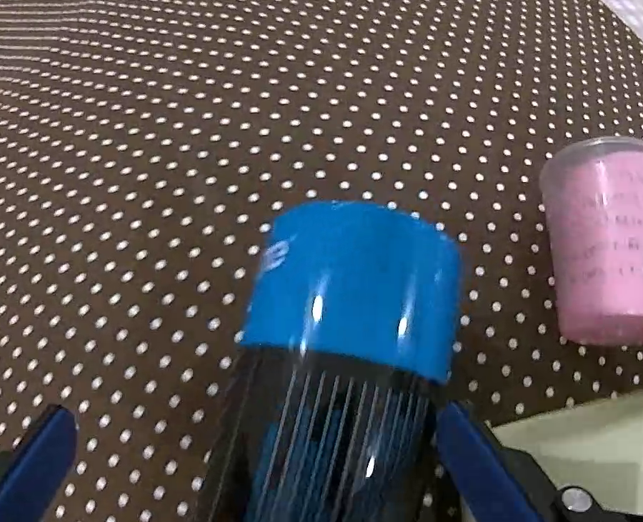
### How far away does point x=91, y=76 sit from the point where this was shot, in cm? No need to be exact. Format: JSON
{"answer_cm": 23}

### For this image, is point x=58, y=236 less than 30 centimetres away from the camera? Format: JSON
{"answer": true}

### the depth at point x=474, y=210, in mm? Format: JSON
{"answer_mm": 189}

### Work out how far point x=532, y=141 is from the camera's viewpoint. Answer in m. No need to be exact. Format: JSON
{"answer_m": 0.21}

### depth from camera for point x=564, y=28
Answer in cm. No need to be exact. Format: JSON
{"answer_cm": 25}

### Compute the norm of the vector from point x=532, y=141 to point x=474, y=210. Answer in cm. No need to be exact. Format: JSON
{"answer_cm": 6}

